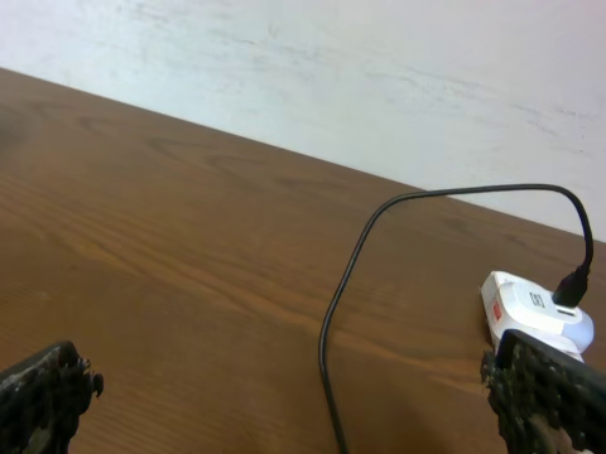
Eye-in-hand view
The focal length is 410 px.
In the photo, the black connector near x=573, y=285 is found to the right of the gripper.
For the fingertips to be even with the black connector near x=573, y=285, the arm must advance 19.5 centimeters.
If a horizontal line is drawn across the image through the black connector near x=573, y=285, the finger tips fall below it.
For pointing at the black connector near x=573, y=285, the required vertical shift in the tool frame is down.
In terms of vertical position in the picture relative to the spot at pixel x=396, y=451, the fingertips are further up.
